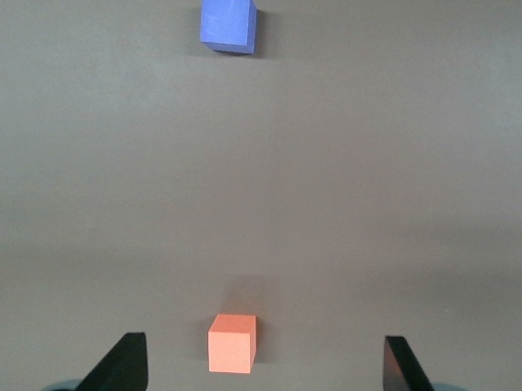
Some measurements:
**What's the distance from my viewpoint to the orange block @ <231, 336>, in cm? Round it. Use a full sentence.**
In this image, the depth of the orange block @ <231, 336> is roughly 58 cm.

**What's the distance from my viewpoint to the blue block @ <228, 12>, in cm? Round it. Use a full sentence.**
In this image, the depth of the blue block @ <228, 12> is roughly 50 cm.

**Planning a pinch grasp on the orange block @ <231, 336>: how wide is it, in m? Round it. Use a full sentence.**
The breadth of the orange block @ <231, 336> is about 0.07 m.

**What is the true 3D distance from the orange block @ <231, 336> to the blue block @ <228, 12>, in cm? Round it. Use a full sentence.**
The estimated distance from the blue block @ <228, 12> to the orange block @ <231, 336> is 43 cm.

